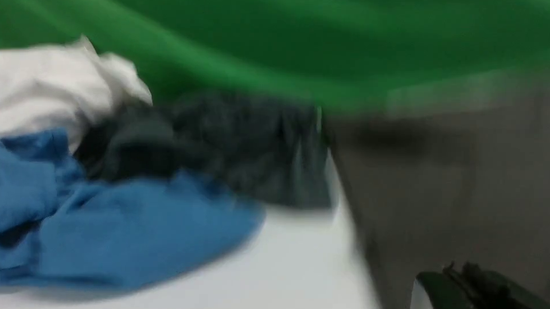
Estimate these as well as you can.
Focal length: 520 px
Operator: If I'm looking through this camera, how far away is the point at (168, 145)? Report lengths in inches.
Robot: 19.2 inches
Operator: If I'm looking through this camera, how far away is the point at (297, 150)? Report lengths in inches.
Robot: 21.5 inches
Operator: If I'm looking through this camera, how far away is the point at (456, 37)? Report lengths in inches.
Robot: 25.7 inches
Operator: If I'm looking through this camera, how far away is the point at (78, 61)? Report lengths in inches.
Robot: 20.6 inches
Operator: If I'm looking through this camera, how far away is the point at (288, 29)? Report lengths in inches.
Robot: 24.3 inches
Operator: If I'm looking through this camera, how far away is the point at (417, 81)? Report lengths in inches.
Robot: 26.3 inches
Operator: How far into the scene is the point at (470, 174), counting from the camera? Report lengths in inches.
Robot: 20.6 inches
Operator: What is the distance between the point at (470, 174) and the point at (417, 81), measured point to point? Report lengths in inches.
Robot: 7.3 inches
